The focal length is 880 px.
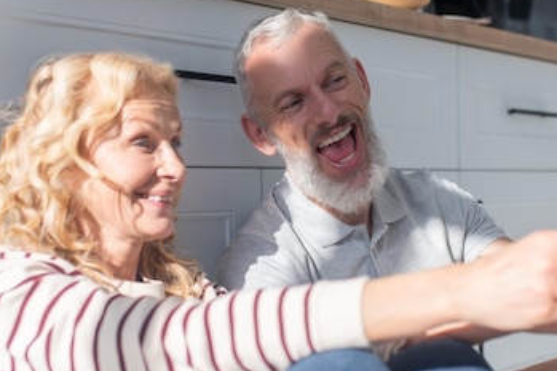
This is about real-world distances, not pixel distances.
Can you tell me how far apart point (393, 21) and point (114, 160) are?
763 millimetres

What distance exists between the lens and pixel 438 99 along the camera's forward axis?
1.70 m

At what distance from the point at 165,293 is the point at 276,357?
0.29 meters

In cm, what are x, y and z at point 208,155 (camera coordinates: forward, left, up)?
(132, 10, 4)

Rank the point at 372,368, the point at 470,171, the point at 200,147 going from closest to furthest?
the point at 372,368 → the point at 200,147 → the point at 470,171

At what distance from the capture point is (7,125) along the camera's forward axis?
1.08m

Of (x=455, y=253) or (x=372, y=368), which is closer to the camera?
(x=372, y=368)

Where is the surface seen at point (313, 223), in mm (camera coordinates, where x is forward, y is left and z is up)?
(1292, -52, -55)

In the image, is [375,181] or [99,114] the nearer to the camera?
[99,114]

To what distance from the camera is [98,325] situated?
0.80 meters

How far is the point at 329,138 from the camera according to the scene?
133 centimetres

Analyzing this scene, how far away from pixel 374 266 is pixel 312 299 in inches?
21.9

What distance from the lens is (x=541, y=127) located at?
77.5 inches

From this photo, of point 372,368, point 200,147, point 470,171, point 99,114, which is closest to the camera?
point 372,368

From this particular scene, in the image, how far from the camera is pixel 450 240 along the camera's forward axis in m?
1.38

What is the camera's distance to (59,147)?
937 millimetres

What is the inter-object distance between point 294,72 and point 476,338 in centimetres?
52

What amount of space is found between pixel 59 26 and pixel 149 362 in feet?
1.70

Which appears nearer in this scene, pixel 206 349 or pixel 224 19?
pixel 206 349

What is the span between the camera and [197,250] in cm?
129

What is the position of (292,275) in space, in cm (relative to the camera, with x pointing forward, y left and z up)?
(121, -2, -12)

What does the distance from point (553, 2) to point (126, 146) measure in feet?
6.05

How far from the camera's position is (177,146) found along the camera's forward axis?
1.07 meters
